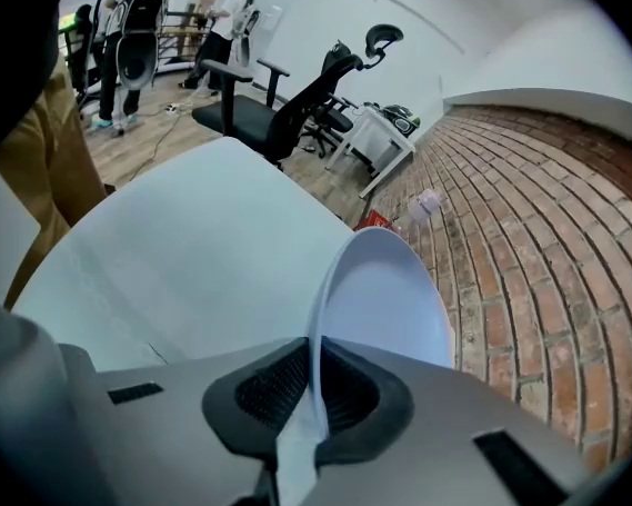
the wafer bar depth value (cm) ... No wafer bar visible
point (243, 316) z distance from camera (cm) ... 14
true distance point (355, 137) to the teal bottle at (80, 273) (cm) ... Not found
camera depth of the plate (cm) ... 20
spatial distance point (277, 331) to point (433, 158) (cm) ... 147
